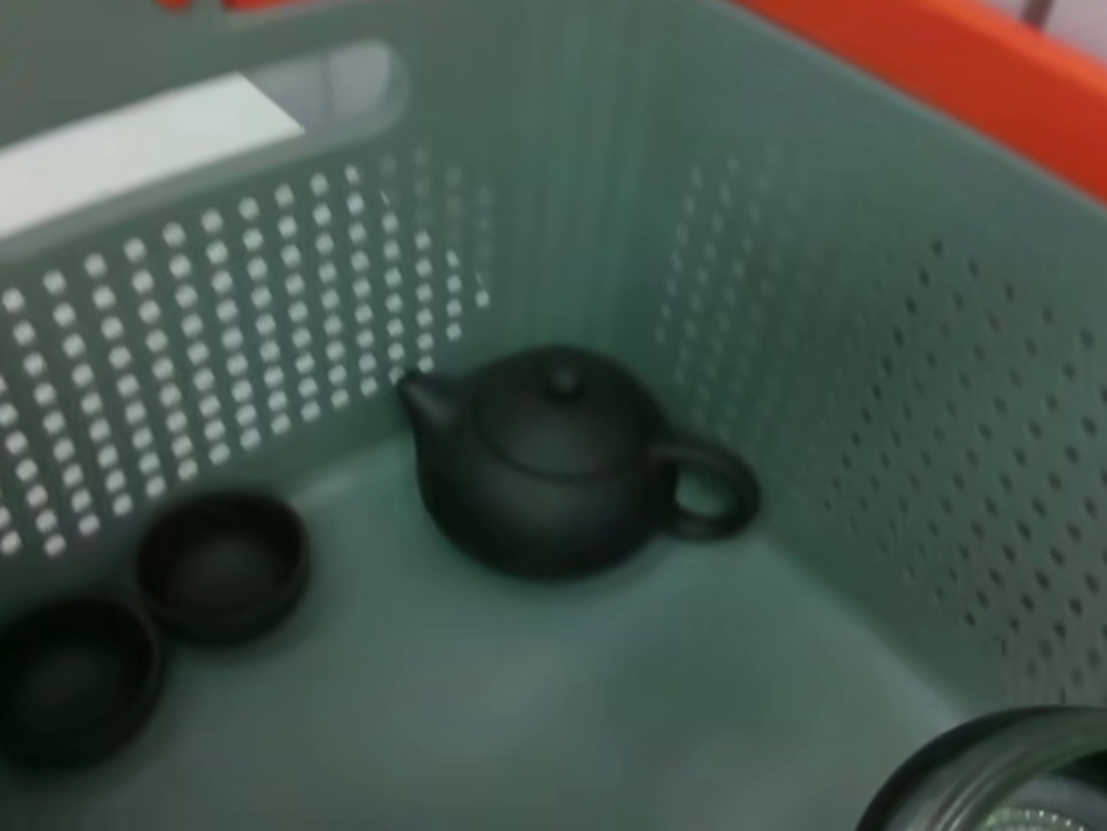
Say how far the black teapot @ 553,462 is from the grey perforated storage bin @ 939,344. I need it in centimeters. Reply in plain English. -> From the black teapot @ 553,462 to the grey perforated storage bin @ 939,344 it is 11.4 cm.
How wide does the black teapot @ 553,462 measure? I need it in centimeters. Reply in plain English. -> The real width of the black teapot @ 553,462 is roughly 8.4 cm.
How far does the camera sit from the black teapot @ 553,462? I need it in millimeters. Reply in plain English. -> Seen from the camera, the black teapot @ 553,462 lies at a depth of 352 mm.
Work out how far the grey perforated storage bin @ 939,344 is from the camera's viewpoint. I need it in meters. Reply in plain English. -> The grey perforated storage bin @ 939,344 is at a depth of 0.305 m.
